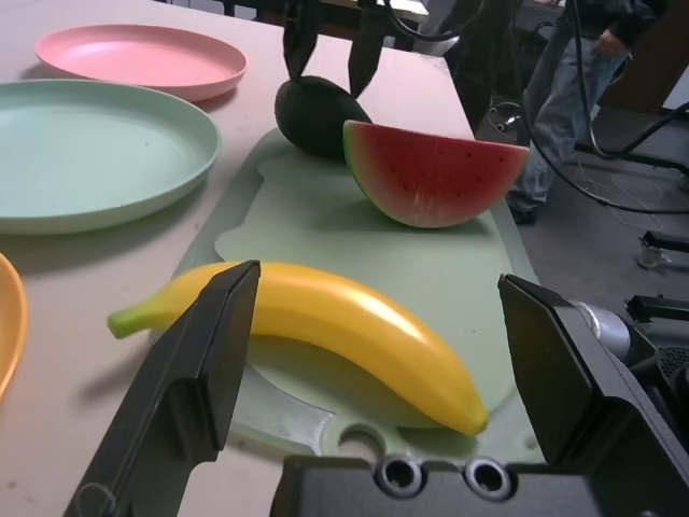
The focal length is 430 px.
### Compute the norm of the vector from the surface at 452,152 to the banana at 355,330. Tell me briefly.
roughly 16.3 cm

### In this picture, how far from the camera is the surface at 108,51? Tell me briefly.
44.4 cm, roughly.

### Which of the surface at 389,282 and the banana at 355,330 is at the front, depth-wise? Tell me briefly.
That would be the banana at 355,330.

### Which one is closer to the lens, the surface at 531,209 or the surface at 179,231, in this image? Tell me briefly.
The surface at 179,231 sits closer.

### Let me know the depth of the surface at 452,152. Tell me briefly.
Around 28.4 cm.

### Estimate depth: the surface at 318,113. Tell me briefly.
Maybe 32.8 cm.

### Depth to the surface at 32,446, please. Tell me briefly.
About 15.2 cm.

